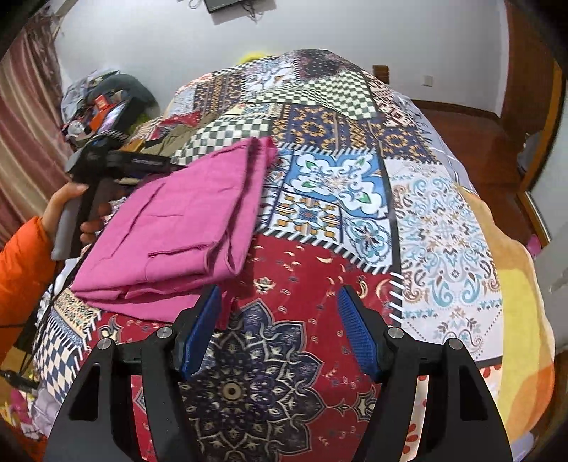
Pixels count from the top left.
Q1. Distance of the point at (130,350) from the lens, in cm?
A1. 6.4 cm.

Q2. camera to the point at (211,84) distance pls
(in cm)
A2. 64.1 cm.

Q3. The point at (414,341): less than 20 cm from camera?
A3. Yes.

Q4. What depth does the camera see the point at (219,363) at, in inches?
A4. 4.2 in.

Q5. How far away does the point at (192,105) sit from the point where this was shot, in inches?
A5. 24.7 in.

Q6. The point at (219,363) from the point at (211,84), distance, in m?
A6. 0.853 m.

